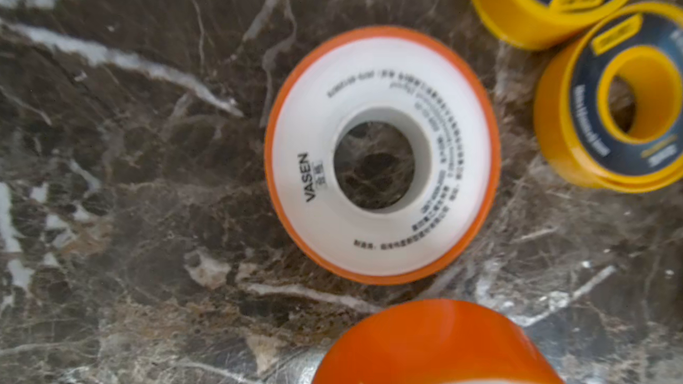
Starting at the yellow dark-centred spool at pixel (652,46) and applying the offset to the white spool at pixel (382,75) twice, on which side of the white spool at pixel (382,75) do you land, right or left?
left
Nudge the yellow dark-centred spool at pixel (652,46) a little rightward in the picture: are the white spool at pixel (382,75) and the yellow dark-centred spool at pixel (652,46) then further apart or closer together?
further apart
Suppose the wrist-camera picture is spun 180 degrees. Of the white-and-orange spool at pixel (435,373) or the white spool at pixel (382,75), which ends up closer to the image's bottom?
the white spool
